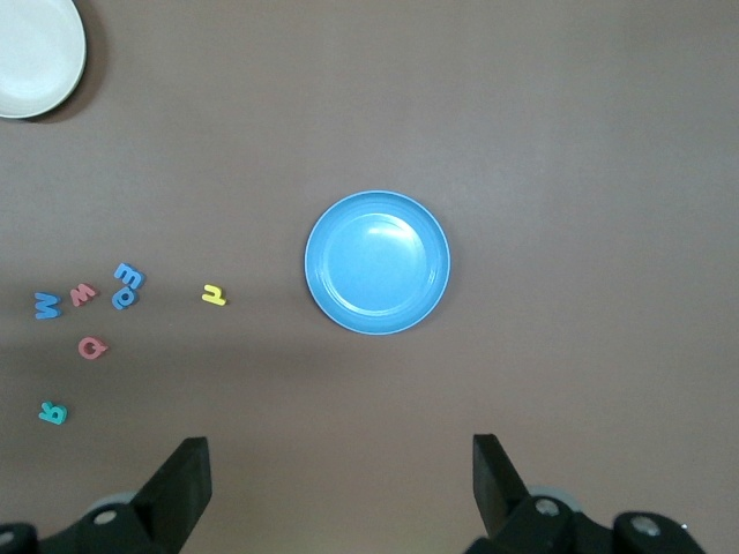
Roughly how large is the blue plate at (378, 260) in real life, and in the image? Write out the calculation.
Actual span ≈ 19.8 cm
Edge pixels: (305, 262), (449, 262)
Span in the image = 449 - 305 = 144 px
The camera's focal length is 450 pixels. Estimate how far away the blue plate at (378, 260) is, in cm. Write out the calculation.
Distance = focal length * actual span / span in the image = 450 * 19.8 / 144 = 61.9 cm
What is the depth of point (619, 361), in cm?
64.8
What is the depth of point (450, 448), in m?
0.664
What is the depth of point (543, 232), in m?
0.628
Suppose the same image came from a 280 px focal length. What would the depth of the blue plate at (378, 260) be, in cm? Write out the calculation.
Distance = focal length * actual span / span in the image = 280 * 19.8 / 144 = 38.5 cm
